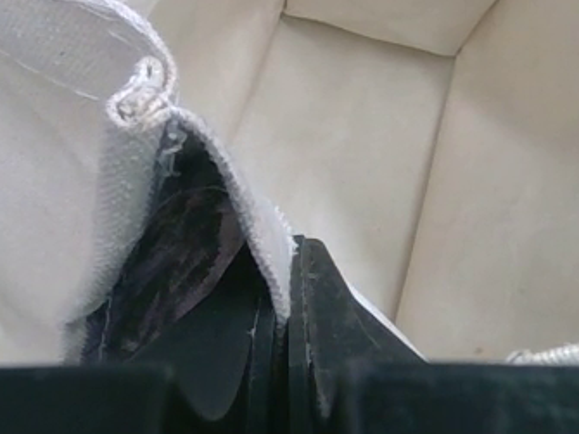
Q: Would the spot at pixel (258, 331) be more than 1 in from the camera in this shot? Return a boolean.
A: True
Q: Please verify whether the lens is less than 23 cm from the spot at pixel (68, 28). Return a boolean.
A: True
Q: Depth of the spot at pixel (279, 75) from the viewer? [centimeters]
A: 43.4 cm.
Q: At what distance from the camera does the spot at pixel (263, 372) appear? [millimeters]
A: 84 mm.
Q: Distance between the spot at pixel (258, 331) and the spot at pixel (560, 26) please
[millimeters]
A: 301 mm.
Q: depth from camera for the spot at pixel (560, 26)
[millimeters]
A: 344 mm.
